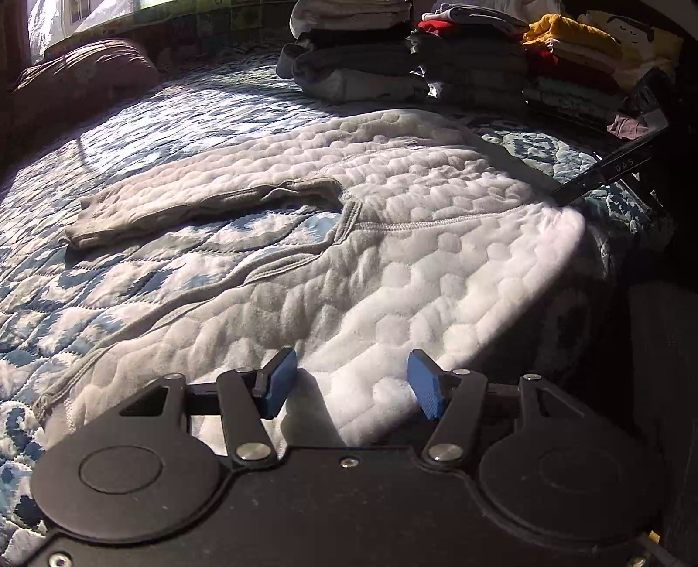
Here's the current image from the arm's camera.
### Between the pale grey fleece garment at <392, 244> and the surface at <577, 98>, how much farther out is the latter? [millimeters] Tell me briefly.
230mm farther.

### Give the pixel coordinates of the bed.
<183, 109>

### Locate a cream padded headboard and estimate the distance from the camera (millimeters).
I don't see the cream padded headboard anywhere in the frame.

### Where along the depth axis is the surface at <458, 520>, counting from the camera? [millimeters] Tell me briefly.
Somewhere near 42mm.

### Next: the surface at <386, 81> or the surface at <163, 315>, which is closer to the camera? Tell me briefly.
The surface at <163, 315>.

